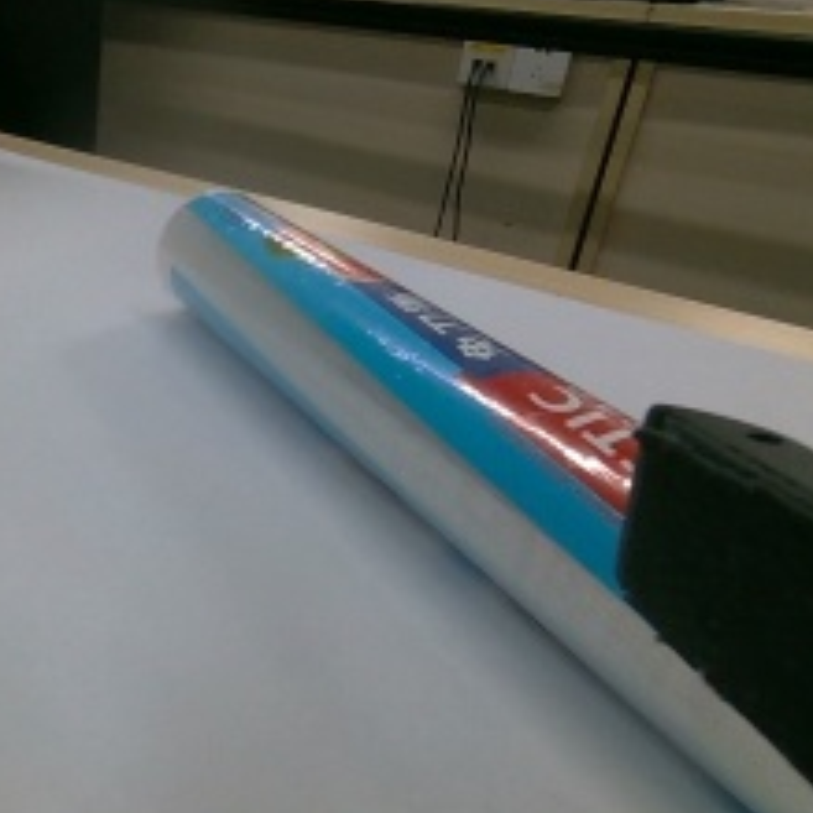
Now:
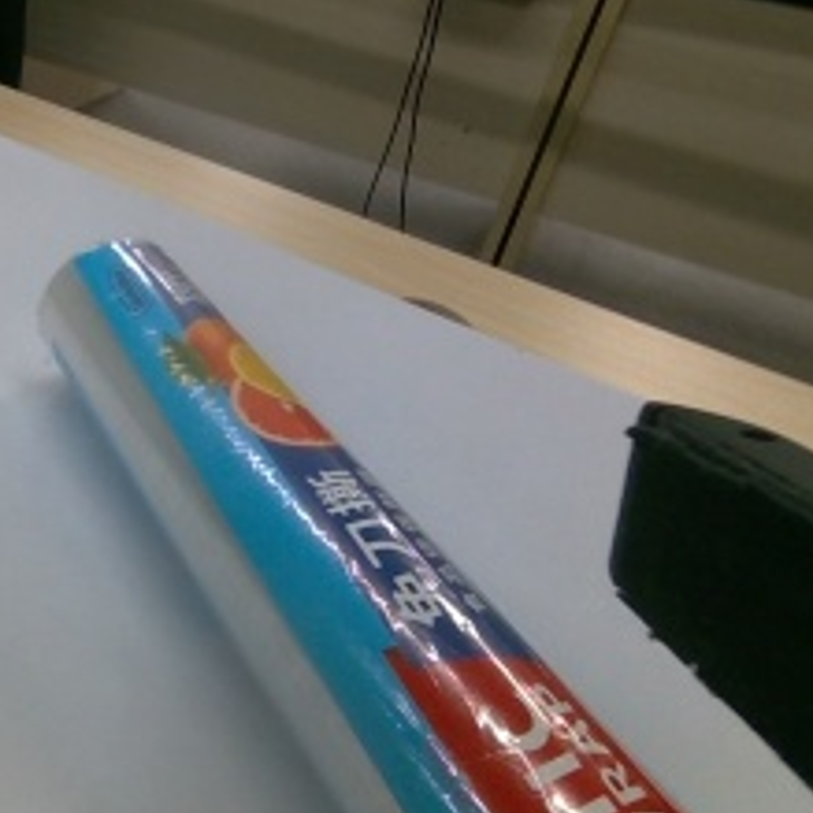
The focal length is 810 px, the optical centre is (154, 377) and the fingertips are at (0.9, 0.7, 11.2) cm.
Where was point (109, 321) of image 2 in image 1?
[217, 233]
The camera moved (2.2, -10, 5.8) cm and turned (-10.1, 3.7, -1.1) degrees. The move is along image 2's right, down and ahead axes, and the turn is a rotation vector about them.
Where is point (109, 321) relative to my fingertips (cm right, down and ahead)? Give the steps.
Same point in image 1: (217, 233)
Lens distortion: small
Corrected for the turn = (217, 233) rotated by (10.1, -3.7, 1.1) degrees = (171, 81)
Disparity in y = 81 - 321 = -240 px
Pixels from centre = 81 - 377 = -296 px
Depth = (focal length · move down - pixels from centre · move ahead) / disparity = (810 · (-10) - (-296) · 5.8) / (-240) = (-8100 - (-1716.8)) / (-240) = -6383.2 / (-240) = 26.6 cm
Right of the camera = (x - centre x) · depth / focal length = (109 - 154) · 26.6 / 810 = -1.5 cm
Down from the camera = (y - centre y) · depth / focal length = (321 - 377) · 26.6 / 810 = -1.8 cm
From the fingertips = (right, down, depth) - fingertips = (-1.5, -1.8, 26.6) - (0.9, 0.7, 11.2) = (-2.4, -2.5, 15.4) cm
Between the fingers? no
